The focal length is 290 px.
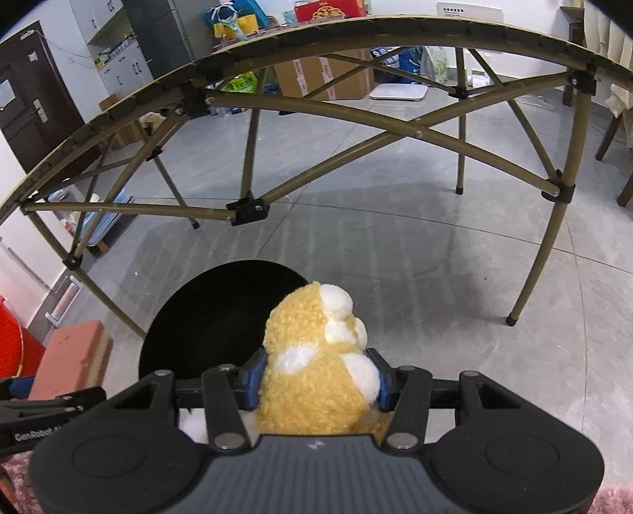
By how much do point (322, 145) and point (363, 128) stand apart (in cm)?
20.9

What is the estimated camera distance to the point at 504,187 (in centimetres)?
72.4

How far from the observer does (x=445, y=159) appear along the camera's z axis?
0.859m

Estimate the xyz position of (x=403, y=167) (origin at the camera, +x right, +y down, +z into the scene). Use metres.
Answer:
(0.273, -0.377, 0.863)

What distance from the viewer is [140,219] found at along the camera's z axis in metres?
1.063

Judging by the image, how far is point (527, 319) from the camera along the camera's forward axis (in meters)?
0.479

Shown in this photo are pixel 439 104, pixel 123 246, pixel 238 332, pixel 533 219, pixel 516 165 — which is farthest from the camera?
pixel 439 104

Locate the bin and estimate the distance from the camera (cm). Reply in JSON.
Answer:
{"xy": [214, 312], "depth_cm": 37.5}

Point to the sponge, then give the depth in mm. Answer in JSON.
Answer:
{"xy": [71, 356], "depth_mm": 177}

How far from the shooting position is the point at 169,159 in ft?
4.751

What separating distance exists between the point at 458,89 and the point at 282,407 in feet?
2.298

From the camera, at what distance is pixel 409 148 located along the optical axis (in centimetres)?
93.6

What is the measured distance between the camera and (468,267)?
58.5 cm

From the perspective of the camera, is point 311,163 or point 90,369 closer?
point 90,369

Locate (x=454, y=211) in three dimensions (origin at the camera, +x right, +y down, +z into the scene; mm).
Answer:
(357, -194, 699)

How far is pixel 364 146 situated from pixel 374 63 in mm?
391

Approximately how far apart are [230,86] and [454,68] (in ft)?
4.899

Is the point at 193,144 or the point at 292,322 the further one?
the point at 193,144

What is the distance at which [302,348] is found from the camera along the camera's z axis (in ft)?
0.374
